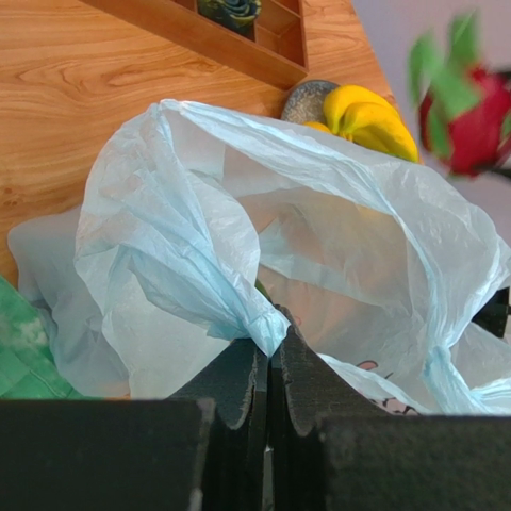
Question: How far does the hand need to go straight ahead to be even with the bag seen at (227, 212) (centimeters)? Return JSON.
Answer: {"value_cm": 1.4}

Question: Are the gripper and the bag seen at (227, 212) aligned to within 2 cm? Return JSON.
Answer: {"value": false}

